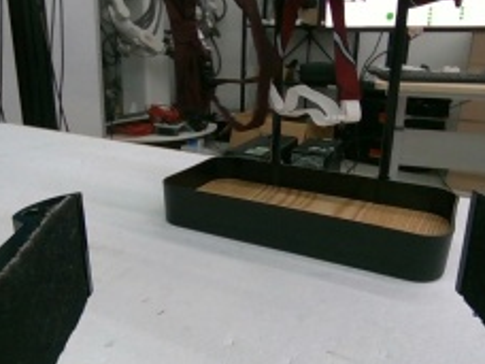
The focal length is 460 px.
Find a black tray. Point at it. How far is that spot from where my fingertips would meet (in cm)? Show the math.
Where the fingertips would meet: at (262, 226), depth ≈ 11.2 cm
Black tray: at (403, 254), depth ≈ 26.5 cm
Forward = object depth − fingertip depth = 26.5 − 11.2 = 15.3 cm
Right of the fingertips ≈ 9.3 cm
Down from the fingertips ≈ 2.5 cm
Distance = √(forward² + right² + down²) = √(15.3² + 9.3² + 2.5²) = 18.1 cm
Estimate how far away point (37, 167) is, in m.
0.481
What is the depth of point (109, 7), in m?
2.643
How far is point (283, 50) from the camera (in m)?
0.350
